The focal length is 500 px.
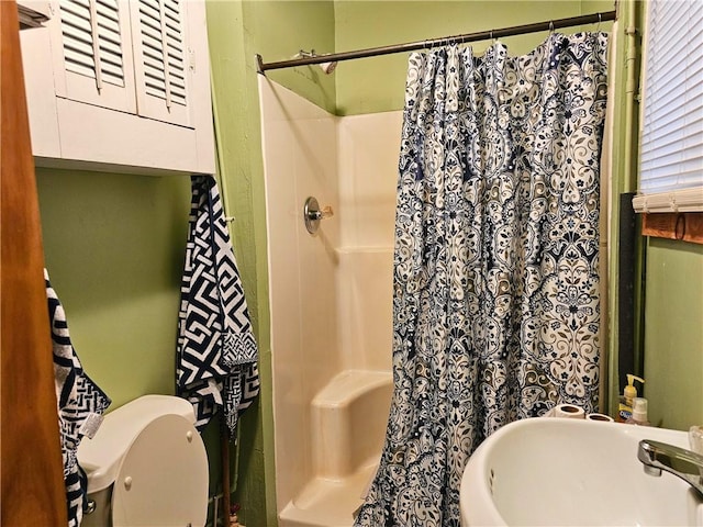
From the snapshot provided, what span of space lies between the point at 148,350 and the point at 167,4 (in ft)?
3.09

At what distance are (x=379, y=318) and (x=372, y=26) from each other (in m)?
1.45

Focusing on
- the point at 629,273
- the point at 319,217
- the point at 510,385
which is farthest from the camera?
the point at 319,217

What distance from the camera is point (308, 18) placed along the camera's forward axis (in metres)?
2.19

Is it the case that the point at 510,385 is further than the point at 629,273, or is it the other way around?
the point at 510,385

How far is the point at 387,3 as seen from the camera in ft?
7.88

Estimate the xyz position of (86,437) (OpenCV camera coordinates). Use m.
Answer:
(-0.59, 0.39, 1.11)

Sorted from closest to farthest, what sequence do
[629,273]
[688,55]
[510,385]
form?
[688,55] < [629,273] < [510,385]

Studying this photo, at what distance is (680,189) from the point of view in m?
1.08

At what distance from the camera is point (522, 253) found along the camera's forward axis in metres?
1.63

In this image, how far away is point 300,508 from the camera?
6.47 ft

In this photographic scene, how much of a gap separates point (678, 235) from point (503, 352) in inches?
26.5

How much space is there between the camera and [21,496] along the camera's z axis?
70cm

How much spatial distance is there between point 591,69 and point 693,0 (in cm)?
47

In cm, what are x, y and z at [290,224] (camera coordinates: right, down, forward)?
(-25, -16, 201)

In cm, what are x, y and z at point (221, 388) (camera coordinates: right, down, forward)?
(-41, 40, 158)

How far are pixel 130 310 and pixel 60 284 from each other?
228 millimetres

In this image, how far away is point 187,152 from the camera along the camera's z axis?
133 centimetres

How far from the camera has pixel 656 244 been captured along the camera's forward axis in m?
1.28

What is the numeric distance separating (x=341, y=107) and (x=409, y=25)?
0.50 m

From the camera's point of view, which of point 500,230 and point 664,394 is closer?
point 664,394

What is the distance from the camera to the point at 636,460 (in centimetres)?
96

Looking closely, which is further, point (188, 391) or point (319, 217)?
point (319, 217)
